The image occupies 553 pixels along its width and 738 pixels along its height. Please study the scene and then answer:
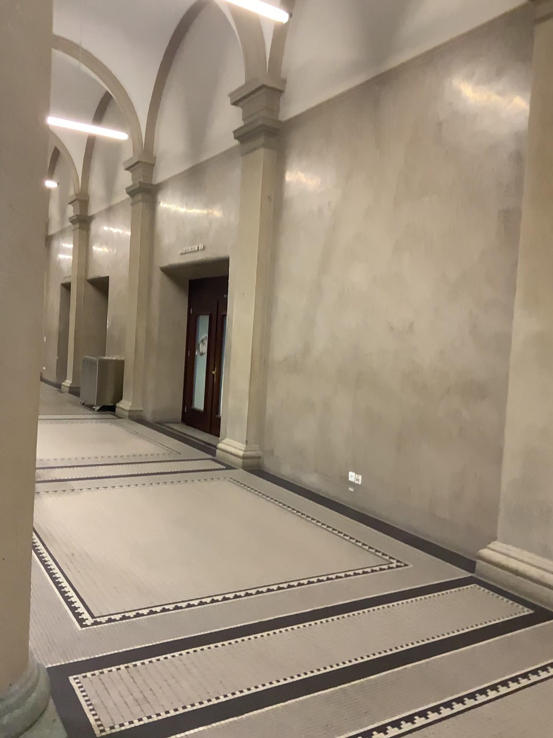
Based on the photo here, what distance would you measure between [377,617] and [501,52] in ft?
13.4

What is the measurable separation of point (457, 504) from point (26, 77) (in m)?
4.25

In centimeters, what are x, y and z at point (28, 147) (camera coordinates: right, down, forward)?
(-88, -76, 218)

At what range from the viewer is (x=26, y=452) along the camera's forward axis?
227 cm

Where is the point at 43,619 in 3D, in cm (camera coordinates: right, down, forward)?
(-125, 140, 331)

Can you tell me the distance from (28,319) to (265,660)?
203 cm

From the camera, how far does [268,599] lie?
3.79 m

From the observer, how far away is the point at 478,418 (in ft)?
15.7

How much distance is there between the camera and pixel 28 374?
2.24m

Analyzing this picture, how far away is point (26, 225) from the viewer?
2170 mm

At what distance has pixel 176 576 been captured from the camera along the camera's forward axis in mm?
4012

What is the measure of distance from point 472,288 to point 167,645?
3369 mm

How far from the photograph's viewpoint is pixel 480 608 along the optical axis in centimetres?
390

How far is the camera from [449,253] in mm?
4973

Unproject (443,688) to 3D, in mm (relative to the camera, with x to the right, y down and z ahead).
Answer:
(800, 1559, 2918)

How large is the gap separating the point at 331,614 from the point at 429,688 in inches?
33.0

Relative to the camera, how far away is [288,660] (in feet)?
10.1

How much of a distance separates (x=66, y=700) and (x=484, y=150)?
448 cm
